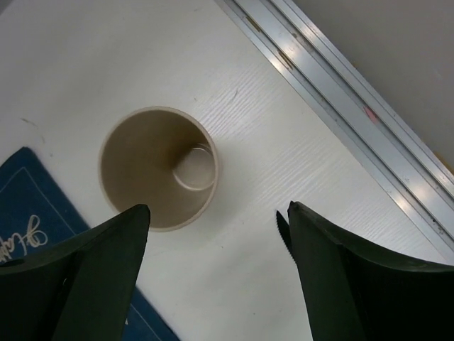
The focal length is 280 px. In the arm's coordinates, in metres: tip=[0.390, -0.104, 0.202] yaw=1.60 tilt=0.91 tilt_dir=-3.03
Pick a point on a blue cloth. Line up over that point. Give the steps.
Blue cloth: pixel (38, 217)
Spot straight below the gripper: (241, 194)
Error right in the image ~ -0.248 m
Error up in the image ~ -0.025 m
Image right, in the arm's axes = (cos(yaw), sin(yaw)) = (cos(1.60), sin(1.60)) = (-0.029, 1.000)
Image up, in the arm's axes = (-sin(yaw), cos(yaw)) = (-1.000, -0.029)
Move = error right * image right + error up * image up = -0.248 * (-0.029, 1.000) + (-0.025) * (-1.000, -0.029) = (0.032, -0.247) m
New position = tip + move = (0.390, -0.104) + (0.032, -0.247) = (0.422, -0.351) m
Distance to move = sqrt(0.032**2 + (-0.247)**2) = 0.249 m
Lined up already (within 0.02 m)? 0.249 >= 0.02, so no
